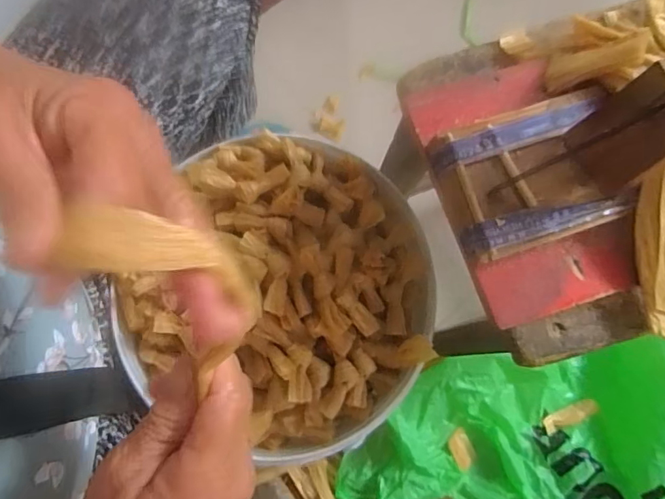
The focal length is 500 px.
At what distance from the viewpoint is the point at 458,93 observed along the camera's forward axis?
0.359m

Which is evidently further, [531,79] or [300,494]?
[300,494]

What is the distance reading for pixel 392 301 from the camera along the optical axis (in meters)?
0.440

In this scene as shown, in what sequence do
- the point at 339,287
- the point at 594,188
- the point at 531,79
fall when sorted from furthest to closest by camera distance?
the point at 339,287, the point at 531,79, the point at 594,188

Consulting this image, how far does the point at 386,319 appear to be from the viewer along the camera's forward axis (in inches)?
17.22

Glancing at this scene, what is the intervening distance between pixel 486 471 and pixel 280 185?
0.489 metres

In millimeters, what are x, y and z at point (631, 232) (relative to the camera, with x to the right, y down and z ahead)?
(191, -12, 338)

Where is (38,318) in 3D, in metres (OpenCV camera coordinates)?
(-0.175, 0.041, 0.286)

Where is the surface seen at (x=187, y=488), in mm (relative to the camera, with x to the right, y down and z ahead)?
(-61, 99, 209)

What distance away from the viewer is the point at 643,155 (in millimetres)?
292

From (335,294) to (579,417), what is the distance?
0.480 meters

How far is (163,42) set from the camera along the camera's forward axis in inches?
14.56

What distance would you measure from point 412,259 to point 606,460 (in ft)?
1.459

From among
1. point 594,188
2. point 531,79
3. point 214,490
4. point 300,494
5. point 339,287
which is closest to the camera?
point 214,490

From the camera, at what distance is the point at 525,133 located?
32.8cm

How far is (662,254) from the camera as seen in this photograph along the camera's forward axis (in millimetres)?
322

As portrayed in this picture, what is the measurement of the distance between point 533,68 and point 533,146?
0.248 feet

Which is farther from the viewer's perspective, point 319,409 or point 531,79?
point 319,409

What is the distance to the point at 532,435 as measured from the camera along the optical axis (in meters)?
0.690

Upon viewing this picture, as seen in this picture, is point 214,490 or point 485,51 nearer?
point 214,490

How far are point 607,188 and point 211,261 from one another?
0.253 m

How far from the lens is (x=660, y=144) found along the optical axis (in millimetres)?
283

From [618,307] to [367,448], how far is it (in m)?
0.420
